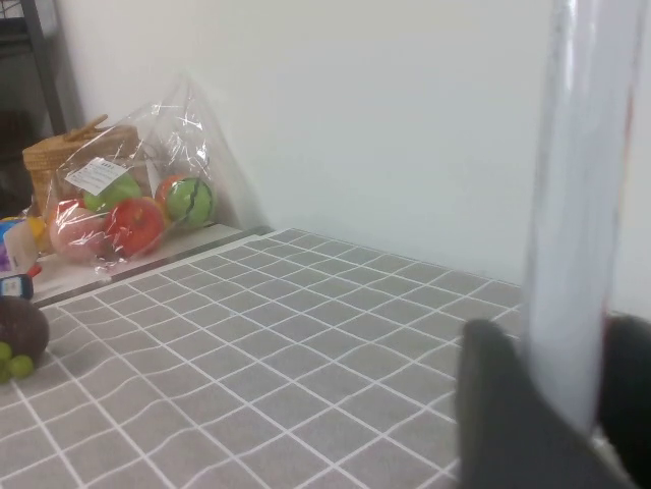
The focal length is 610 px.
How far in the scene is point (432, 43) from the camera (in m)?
0.574

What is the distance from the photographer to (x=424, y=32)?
578 mm

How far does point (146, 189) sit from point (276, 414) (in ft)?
2.137

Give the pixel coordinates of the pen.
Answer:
(579,204)

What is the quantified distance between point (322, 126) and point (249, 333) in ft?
0.990

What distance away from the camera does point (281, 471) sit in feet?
1.191

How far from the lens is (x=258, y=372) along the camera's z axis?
49.0 centimetres

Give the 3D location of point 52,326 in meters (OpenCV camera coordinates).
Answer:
(-0.275, 0.078, 0.644)

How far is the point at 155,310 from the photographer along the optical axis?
65.7cm

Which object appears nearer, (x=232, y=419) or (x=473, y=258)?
(x=232, y=419)

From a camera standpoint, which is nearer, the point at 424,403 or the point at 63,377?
the point at 424,403

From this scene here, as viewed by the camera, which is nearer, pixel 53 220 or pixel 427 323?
pixel 427 323

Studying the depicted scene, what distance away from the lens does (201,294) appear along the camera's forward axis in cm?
68.2

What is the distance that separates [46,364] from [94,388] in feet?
0.273

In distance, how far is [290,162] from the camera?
826 millimetres

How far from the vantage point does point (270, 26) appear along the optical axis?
30.44 inches

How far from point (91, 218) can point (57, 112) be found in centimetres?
77.9

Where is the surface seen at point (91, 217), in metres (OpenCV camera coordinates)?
(-0.322, -0.048, 0.881)
